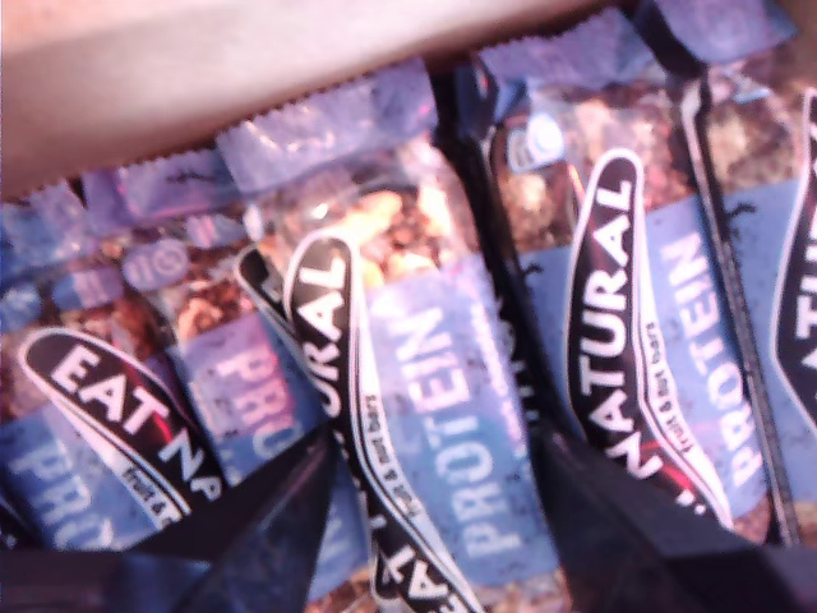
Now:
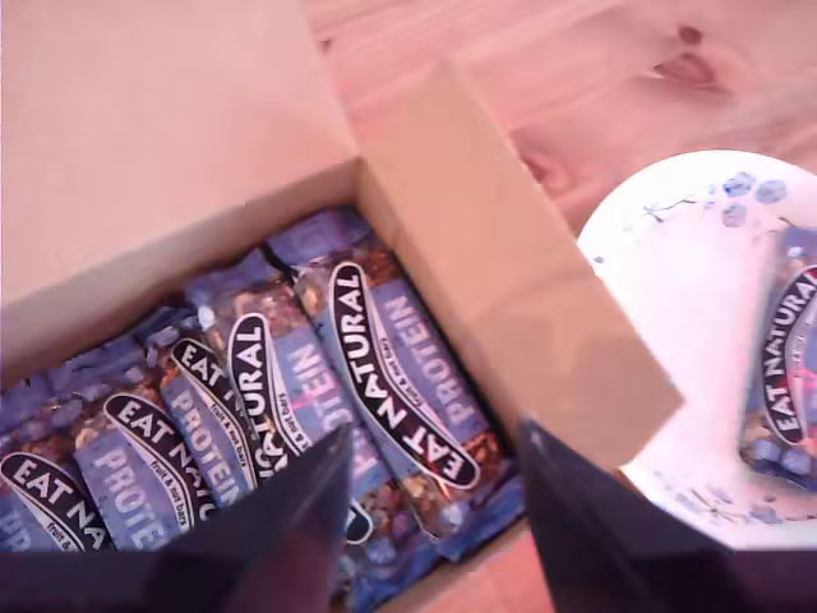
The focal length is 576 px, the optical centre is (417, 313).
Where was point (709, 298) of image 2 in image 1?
out of view
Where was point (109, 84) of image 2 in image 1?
out of view
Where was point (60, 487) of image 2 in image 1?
[146, 404]
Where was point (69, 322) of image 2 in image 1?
[242, 85]
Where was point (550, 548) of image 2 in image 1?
on the gripper
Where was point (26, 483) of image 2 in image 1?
[78, 391]
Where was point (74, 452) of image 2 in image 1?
[174, 344]
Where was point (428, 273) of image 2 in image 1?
out of view
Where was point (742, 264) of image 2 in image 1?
out of view
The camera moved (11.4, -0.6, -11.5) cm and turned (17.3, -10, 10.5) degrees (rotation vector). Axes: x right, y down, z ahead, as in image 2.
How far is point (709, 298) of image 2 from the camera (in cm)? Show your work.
Same point in image 1: out of view, so can't triangulate
Depth by eye ≈ 30.6 cm
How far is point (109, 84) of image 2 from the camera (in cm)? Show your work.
Same point in image 1: out of view, so can't triangulate
Depth by eye ≈ 18.2 cm
